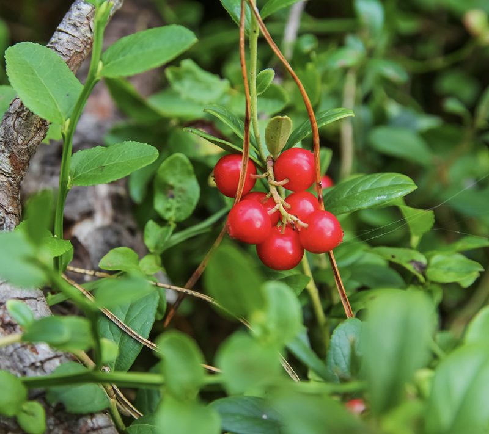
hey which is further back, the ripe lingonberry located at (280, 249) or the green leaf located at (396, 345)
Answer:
ripe lingonberry
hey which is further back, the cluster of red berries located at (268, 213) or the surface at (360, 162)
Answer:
surface at (360, 162)
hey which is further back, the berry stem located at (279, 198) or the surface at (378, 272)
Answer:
surface at (378, 272)
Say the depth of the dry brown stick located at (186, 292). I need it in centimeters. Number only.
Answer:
16.0
